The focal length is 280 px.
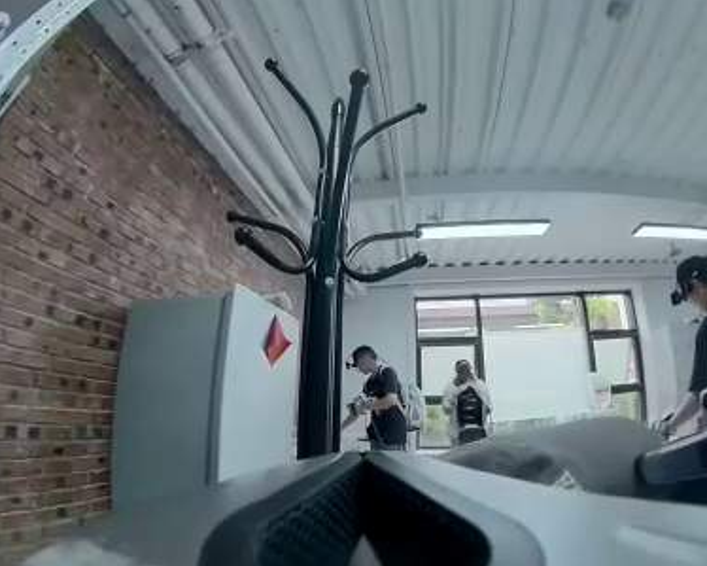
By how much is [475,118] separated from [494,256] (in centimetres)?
216.6

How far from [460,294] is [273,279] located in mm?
2722

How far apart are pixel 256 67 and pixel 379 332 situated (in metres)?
3.18

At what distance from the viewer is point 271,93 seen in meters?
1.59

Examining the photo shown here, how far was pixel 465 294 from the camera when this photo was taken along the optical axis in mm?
3903

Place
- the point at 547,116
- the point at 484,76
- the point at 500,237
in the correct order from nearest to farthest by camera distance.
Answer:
the point at 484,76
the point at 547,116
the point at 500,237

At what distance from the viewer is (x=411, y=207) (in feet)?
8.68

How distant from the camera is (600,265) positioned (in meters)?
3.32

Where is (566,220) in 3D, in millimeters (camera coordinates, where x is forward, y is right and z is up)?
(2601, 2235, 690)

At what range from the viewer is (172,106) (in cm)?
125.1

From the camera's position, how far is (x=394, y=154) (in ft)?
6.38

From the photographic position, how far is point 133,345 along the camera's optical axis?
87.5cm

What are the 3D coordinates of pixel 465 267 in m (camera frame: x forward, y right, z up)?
(3.722, 1.520, 0.216)

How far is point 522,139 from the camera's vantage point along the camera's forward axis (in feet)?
5.81

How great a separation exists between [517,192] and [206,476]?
249.2cm

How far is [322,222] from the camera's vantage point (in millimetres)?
402

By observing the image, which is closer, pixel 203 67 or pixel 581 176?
pixel 203 67

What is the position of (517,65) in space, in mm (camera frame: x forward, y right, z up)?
(1290, 919, 1246)

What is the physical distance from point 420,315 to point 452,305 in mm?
477

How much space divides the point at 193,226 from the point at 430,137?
163.4cm

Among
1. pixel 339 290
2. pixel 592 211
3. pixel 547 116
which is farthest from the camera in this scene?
pixel 592 211

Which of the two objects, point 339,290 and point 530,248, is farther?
point 530,248

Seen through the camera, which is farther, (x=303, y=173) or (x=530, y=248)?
(x=530, y=248)
